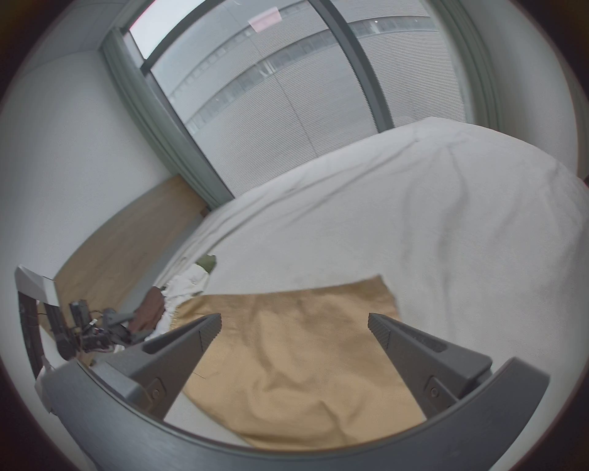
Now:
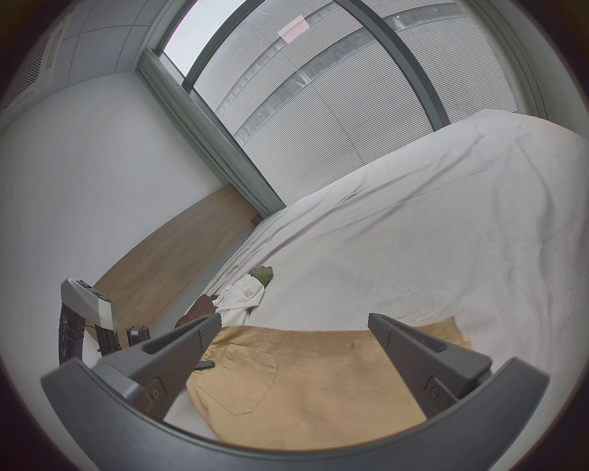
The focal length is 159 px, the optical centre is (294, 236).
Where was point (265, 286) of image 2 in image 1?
[209, 273]
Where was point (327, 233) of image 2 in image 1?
[264, 223]
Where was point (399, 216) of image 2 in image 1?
[324, 208]
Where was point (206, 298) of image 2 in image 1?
[156, 289]
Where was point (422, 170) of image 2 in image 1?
[354, 168]
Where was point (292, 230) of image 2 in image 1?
[236, 221]
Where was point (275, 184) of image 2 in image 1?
[224, 175]
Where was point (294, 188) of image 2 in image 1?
[245, 179]
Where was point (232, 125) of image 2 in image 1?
[187, 110]
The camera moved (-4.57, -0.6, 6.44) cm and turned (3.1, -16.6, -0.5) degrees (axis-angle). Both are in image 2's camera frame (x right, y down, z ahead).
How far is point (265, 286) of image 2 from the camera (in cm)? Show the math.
In image 1: (209, 273)
Lens distortion: too large to triangulate
Depth by eye: about 48.8 cm
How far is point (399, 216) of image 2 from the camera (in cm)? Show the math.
In image 1: (324, 208)
Lens distortion: too large to triangulate
Depth by eye: about 34.2 cm
